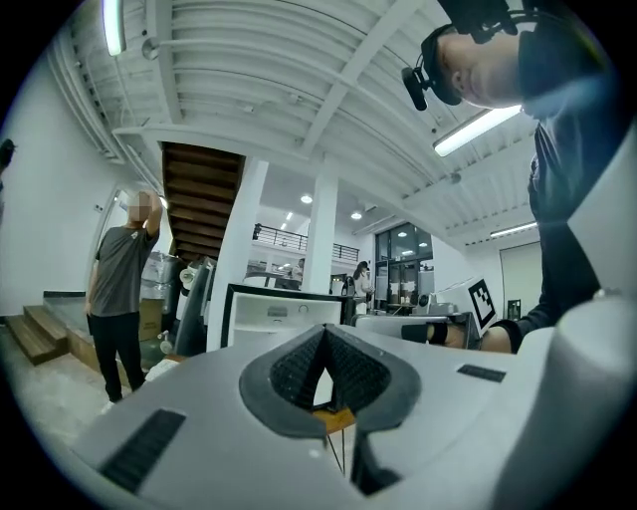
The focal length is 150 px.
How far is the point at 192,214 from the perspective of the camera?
2.073 m

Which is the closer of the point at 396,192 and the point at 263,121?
the point at 263,121

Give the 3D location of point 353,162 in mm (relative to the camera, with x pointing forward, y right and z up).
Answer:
(1907, 458, 1272)

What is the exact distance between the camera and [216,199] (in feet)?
6.811

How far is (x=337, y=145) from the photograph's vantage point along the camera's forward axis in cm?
166.6

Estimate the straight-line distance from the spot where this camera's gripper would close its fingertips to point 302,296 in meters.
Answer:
0.419

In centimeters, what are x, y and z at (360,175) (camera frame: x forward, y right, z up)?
(204.1, 58.3, 114.4)

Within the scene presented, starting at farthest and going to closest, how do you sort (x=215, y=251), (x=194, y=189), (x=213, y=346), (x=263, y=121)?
(x=215, y=251) > (x=194, y=189) > (x=263, y=121) > (x=213, y=346)

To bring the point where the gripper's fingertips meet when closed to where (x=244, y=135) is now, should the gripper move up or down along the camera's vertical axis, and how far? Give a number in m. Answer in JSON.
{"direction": "up", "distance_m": 1.396}

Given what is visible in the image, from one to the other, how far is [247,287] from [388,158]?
2200 millimetres

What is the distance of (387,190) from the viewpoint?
7.459 feet

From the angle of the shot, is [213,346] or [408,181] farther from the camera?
[408,181]

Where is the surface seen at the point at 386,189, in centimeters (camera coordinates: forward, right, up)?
(226.2, 107.8, 104.8)

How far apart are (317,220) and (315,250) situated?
1.078ft

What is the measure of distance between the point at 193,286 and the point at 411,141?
272.4 cm

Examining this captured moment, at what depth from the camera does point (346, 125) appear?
1359 mm

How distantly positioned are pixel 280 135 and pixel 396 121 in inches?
52.90

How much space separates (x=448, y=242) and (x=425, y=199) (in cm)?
210.5

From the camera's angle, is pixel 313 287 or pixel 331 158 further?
pixel 331 158

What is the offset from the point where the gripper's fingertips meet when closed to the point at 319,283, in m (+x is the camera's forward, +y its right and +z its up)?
(1.322, -0.020, -0.238)

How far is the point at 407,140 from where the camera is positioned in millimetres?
1392

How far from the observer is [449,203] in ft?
7.576

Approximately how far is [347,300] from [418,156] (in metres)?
2.109

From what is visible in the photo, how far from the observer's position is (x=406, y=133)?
1.308 meters

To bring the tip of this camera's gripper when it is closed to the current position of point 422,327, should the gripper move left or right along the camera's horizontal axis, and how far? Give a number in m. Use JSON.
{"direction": "right", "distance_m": 0.102}

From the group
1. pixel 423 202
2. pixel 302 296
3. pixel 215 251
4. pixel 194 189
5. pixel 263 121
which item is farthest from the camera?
pixel 215 251

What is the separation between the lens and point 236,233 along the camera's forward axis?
4.728 ft
